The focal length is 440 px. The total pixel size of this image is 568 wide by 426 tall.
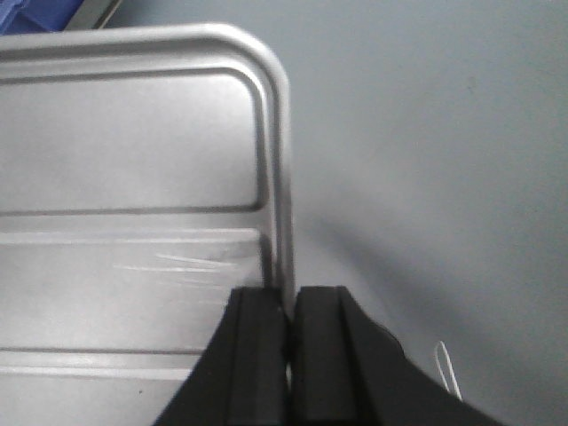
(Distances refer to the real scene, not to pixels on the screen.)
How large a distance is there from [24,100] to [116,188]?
32mm

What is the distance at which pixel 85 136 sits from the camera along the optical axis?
11.6cm

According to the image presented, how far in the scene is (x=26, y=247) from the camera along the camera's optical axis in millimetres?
131

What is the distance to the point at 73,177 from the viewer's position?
125mm

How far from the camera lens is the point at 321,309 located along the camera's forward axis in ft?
0.31

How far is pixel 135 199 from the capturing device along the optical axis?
11.9cm

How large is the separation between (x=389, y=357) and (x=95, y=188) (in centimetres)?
8.7

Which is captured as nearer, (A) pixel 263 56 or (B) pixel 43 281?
(A) pixel 263 56

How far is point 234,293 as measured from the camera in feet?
0.34

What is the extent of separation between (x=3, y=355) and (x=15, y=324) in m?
0.01

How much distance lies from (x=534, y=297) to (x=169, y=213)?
3.401 ft

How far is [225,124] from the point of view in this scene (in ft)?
0.36

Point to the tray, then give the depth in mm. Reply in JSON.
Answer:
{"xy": [134, 249], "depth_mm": 131}

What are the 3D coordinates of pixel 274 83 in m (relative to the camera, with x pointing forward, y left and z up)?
(0.106, 0.002, 0.027)

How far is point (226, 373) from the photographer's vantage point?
7.4 centimetres

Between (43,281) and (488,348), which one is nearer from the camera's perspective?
(43,281)

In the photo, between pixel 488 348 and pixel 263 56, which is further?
pixel 488 348

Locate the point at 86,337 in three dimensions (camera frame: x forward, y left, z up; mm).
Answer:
(138, 61, -44)
